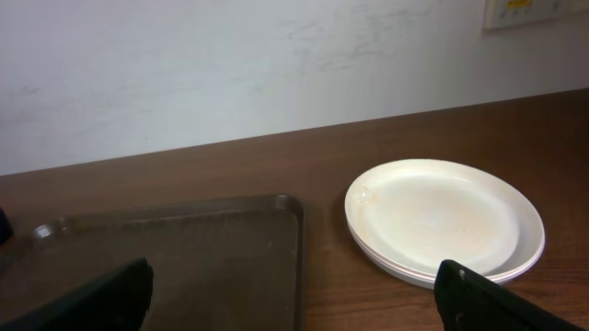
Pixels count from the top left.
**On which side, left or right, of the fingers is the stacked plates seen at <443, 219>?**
Going by the photo, right.

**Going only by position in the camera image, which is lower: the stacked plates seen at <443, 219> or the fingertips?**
The fingertips are lower in the camera image.

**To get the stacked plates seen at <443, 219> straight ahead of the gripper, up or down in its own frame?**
It's down in the gripper's frame.

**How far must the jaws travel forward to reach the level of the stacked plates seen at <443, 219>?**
Roughly 20.2 cm ahead of the tips.

